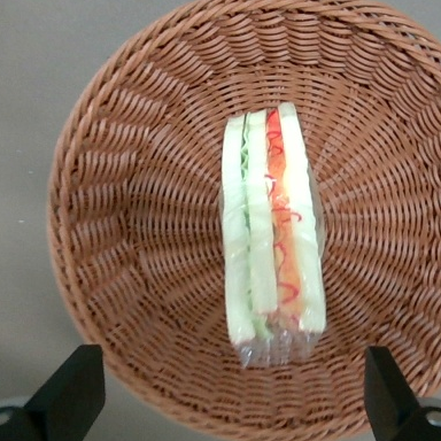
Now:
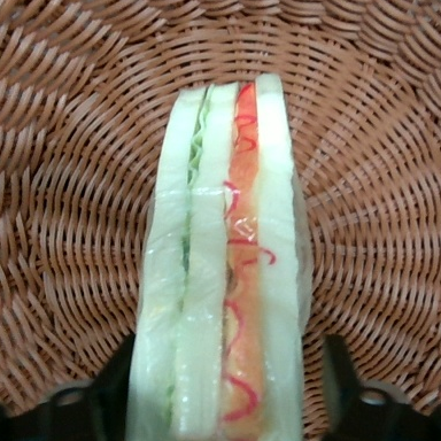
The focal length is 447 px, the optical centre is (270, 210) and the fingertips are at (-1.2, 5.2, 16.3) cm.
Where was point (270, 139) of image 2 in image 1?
[291, 146]
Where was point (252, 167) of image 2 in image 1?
[282, 164]
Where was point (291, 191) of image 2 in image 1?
[307, 177]
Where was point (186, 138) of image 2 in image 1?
[237, 150]
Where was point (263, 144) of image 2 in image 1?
[287, 149]
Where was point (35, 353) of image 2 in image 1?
[139, 306]
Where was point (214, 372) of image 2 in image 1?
[272, 280]
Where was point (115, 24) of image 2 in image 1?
[181, 78]
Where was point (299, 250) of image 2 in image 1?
[315, 212]
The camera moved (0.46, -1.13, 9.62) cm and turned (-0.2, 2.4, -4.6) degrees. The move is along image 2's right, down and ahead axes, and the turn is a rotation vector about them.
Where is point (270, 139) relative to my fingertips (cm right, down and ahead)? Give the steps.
In image 1: (291, 146)
Lens distortion: small
Corrected for the turn = (291, 146) rotated by (0.2, -2.4, 4.6) degrees = (277, 146)
Disparity in x = 277 − 270 = 7 px, too small to triangulate
Depth by eye ≈ 16.0 cm
Right of the camera = (x − centre x) × depth ÷ focal length = (270 − 270) × 16.0 ÷ 447 = 0.0 cm
Down from the camera = (y − centre y) × depth ÷ focal length = (139 − 210) × 16.0 ÷ 447 = -2.5 cm
From the fingertips = (right, down, depth) − fingertips = (0.0, -2.5, 16.0) − (-1.2, 5.2, 16.3) = (1.2, -7.7, -0.3) cm
Between the fingers? no
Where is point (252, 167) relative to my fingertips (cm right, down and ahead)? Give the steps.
In image 1: (282, 164)
Lens distortion: small
Corrected for the turn = (282, 164) rotated by (0.2, -2.4, 4.6) degrees = (267, 163)
Disparity in x = 267 − 252 = 15 px
Pixels from centre = 267 − 270 = -3 px
Depth = (focal length × move right − pixels from centre × move ahead) ÷ disparity = (447 × 0.46 − (-3) × 9.62) ÷ 15 = (205.62 − (-28.86)) ÷ 15 = 234.48 ÷ 15 = 15.6 cm
Right of the camera = (x − centre x) × depth ÷ focal length = (252 − 270) × 15.6 ÷ 447 = -0.6 cm
Down from the camera = (y − centre y) × depth ÷ focal length = (167 − 210) × 15.6 ÷ 447 = -1.5 cm
From the fingertips = (right, down, depth) − fingertips = (-0.6, -1.5, 15.6) − (-1.2, 5.2, 16.3) = (0.6, -6.7, -0.7) cm
Between the fingers? no
